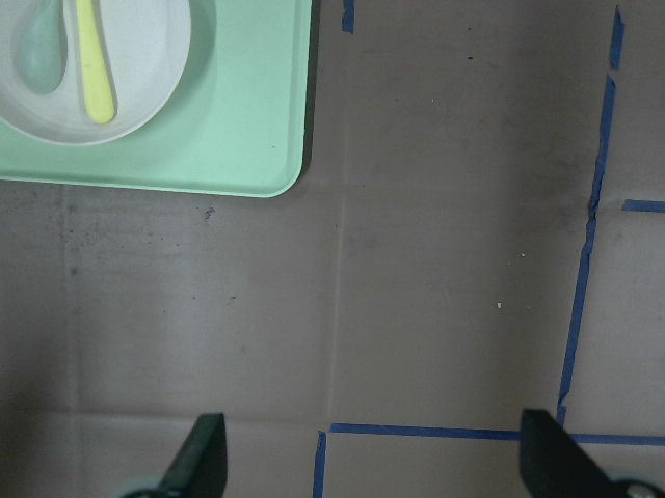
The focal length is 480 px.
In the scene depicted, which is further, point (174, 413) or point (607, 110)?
point (174, 413)

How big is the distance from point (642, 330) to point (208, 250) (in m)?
0.423

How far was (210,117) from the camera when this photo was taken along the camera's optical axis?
42.4 cm

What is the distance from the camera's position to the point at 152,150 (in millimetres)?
427

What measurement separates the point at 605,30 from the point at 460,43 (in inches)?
4.99

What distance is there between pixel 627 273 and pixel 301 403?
0.335 m

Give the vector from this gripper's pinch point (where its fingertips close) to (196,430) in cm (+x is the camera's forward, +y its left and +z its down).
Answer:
(-2.7, 5.0, -0.8)

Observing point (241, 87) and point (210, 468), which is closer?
point (210, 468)

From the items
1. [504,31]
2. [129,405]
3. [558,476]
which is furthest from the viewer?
[129,405]

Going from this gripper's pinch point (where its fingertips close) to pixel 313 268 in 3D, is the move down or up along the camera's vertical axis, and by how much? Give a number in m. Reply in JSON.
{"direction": "up", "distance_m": 0.040}

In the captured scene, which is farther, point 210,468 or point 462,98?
point 462,98

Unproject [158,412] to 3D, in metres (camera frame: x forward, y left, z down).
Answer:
(0.474, 0.173, 0.161)

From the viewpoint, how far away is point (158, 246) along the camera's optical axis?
0.445m

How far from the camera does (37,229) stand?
17.37 inches

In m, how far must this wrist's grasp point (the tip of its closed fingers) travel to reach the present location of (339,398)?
0.327

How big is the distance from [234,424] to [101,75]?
1.125ft

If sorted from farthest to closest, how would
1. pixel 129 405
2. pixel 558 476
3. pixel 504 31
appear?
1. pixel 129 405
2. pixel 504 31
3. pixel 558 476

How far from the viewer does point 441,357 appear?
0.468m

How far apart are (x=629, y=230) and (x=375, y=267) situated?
0.238m

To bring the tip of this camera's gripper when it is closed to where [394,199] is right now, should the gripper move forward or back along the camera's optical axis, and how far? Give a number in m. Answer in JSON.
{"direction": "forward", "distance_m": 0.281}

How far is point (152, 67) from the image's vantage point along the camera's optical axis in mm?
414

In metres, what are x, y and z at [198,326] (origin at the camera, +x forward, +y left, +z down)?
(0.459, 0.129, 0.073)

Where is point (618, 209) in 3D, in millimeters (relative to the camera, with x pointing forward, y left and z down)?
(445, -262, -37)

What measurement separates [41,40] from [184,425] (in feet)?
1.224

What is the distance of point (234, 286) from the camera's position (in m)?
0.453

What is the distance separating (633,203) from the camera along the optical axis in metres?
0.445

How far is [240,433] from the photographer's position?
47.9 centimetres
